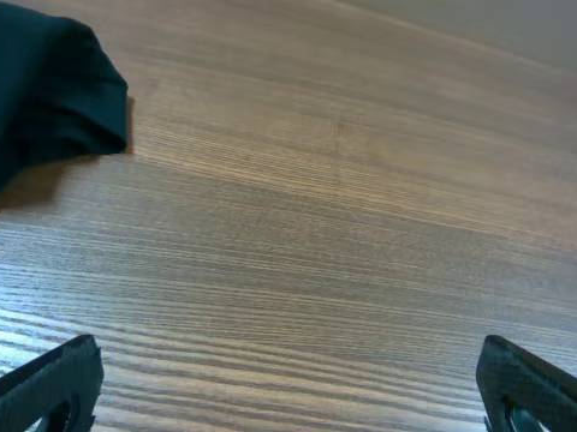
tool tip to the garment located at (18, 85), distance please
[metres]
Around 0.225 m

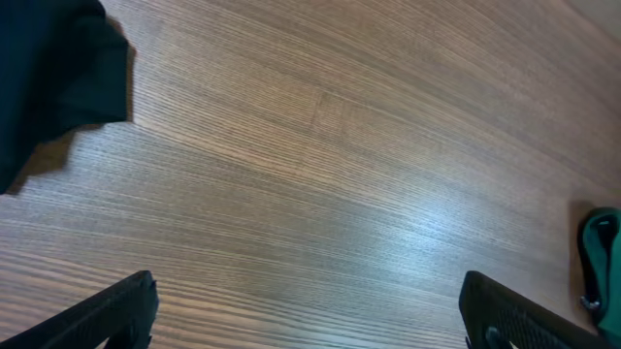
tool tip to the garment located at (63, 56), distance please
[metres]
Around 0.240 m

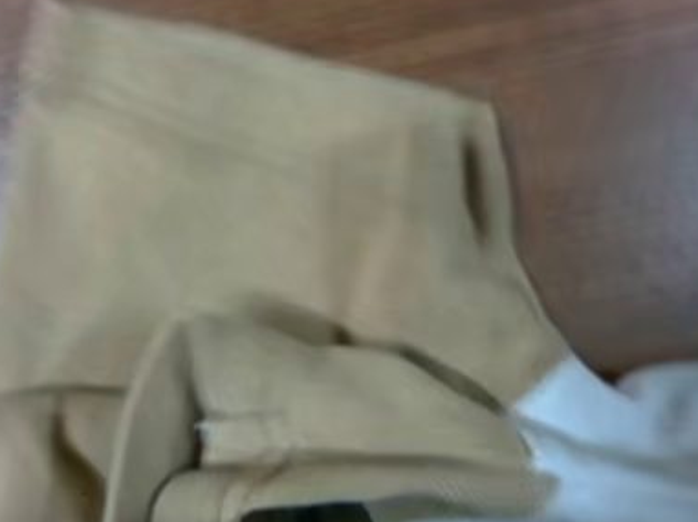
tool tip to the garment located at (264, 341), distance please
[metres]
Around 0.026 m

